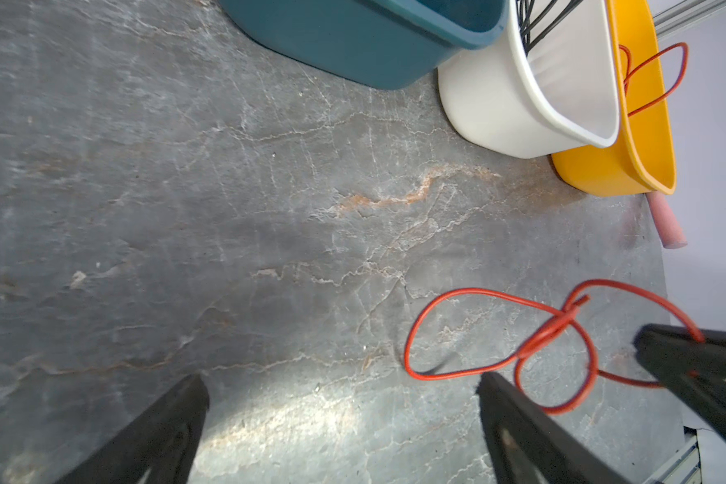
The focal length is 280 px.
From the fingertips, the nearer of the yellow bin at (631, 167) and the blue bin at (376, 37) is the blue bin.
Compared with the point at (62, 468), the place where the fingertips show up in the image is higher.
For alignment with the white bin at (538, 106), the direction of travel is right.
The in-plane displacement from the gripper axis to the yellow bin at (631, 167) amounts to 272 millimetres to the right and 24 millimetres up.
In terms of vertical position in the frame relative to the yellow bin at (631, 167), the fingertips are further down.
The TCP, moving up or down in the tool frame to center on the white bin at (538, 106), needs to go 77 millimetres up.
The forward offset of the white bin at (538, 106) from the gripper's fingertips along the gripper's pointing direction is 115 millimetres.
